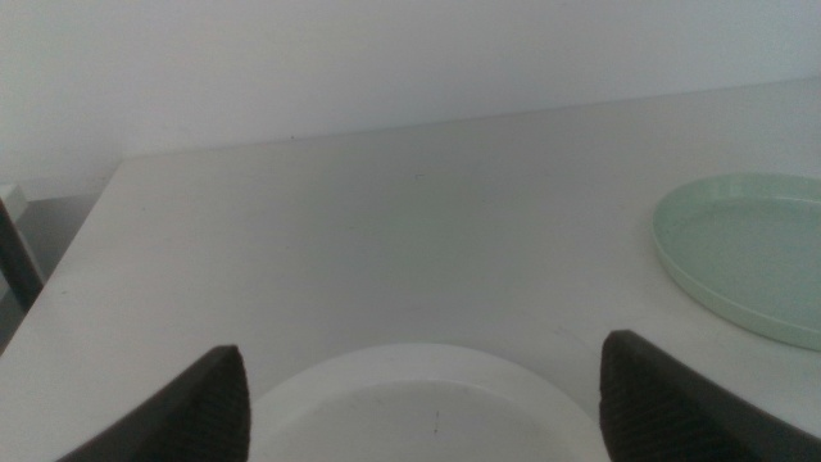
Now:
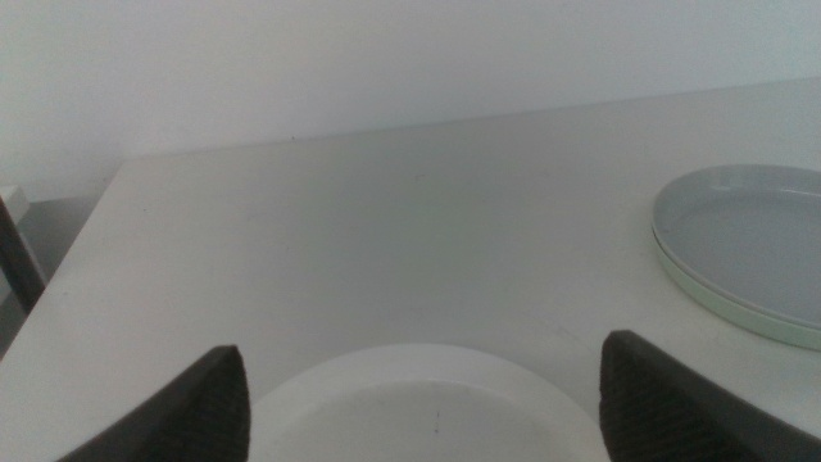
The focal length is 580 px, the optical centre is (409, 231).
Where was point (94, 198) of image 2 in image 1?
[93, 197]
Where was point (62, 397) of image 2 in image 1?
[60, 395]
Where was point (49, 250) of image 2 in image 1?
[47, 249]
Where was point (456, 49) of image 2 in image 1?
[456, 50]
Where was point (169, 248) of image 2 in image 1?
[169, 247]
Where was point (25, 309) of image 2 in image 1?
[23, 307]
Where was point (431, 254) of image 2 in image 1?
[431, 254]
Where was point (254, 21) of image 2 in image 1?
[254, 20]
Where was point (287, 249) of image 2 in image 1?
[287, 249]
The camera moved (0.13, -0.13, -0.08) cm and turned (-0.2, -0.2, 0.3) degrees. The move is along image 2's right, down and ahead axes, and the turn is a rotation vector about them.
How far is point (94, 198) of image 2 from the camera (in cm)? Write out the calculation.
Match in image 1: (93, 197)
Lens distortion: small
Corrected for the turn = (93, 197) rotated by (0.2, 0.2, -0.3) degrees = (95, 197)
Parallax in x = 95 - 94 = 1 px, too small to triangulate
Depth ≈ 63.8 cm
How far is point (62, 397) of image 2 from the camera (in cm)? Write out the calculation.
Match in image 1: (60, 395)
Lens distortion: small
Corrected for the turn = (60, 395) rotated by (0.2, 0.2, -0.3) degrees = (64, 394)
Parallax in y = 394 - 397 = -3 px, too small to triangulate
Depth ≈ 33.7 cm
